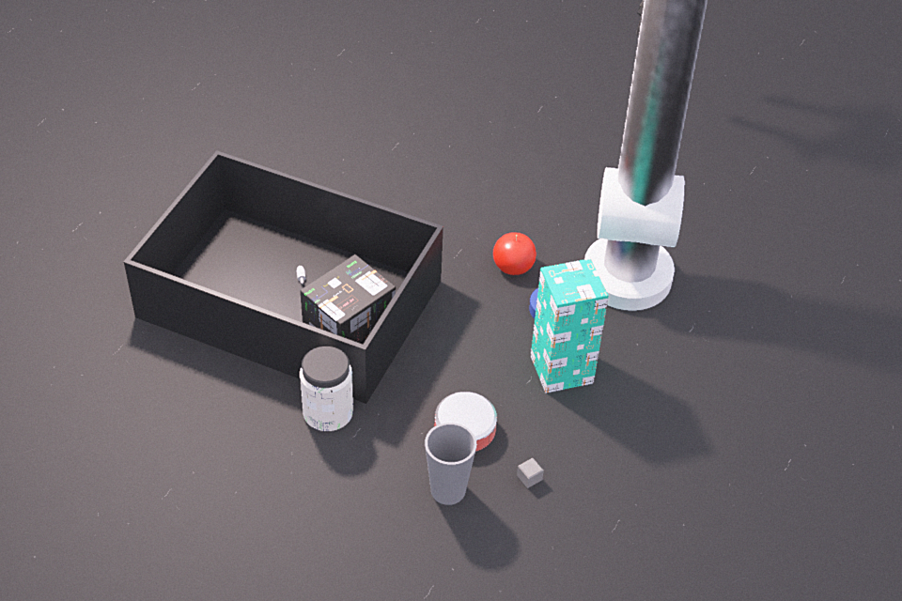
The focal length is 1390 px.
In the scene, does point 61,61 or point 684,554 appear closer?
point 684,554

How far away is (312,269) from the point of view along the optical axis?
2126 mm

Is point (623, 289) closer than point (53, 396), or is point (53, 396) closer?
point (53, 396)

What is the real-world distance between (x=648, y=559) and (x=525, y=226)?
2.039ft

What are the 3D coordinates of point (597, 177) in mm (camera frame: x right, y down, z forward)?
(241, -204, 2289)

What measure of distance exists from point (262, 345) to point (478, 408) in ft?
1.051

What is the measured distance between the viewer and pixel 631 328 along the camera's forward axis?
207.1 centimetres

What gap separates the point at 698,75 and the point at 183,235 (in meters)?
0.974

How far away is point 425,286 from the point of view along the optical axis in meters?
2.047

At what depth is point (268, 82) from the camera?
242.4 cm

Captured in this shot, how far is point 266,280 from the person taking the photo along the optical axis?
2.107 meters

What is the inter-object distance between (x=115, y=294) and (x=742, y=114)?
110.8 cm

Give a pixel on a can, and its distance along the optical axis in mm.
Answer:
[469,415], 1908 mm

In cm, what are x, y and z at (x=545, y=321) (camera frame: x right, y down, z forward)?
(13.0, 2.9, 191.5)

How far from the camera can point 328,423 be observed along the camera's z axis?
1905 millimetres

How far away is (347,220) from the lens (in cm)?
210.2

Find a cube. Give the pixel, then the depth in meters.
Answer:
[530,472], 1.860 meters

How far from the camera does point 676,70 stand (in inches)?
71.98

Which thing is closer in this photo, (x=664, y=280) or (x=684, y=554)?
(x=684, y=554)
